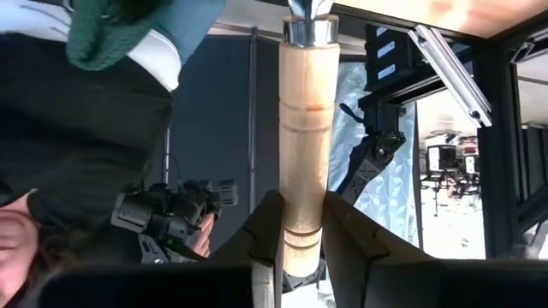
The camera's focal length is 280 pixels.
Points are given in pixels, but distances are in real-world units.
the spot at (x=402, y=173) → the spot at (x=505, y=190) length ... 203.8 cm
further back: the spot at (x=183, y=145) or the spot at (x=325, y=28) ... the spot at (x=183, y=145)
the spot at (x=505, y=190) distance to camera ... 32.8 cm
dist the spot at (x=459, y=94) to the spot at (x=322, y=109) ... 35.0 cm
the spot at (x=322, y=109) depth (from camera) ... 8.1 cm
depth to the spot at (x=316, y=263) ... 10.7 cm
